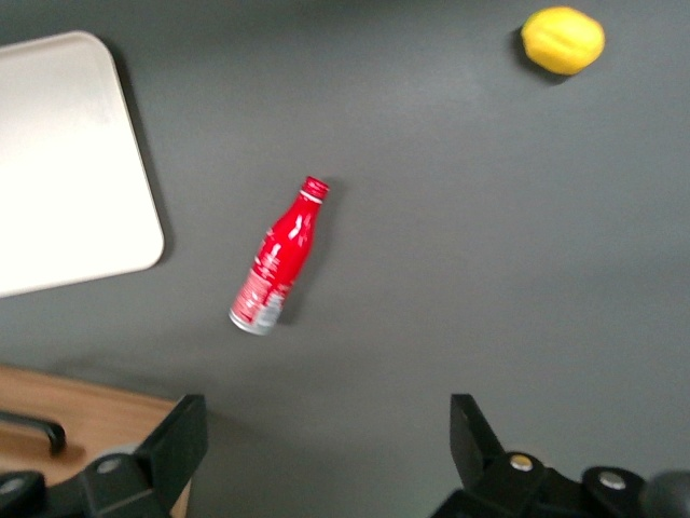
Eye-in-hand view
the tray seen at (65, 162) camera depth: 49 centimeters.
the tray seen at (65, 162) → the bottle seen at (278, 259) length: 28 centimeters.
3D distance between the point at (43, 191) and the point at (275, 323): 32 centimeters.
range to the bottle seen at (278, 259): 45 centimeters.
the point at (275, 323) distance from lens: 52 centimeters.
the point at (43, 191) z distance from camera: 49 centimeters.
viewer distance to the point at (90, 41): 46 centimeters.
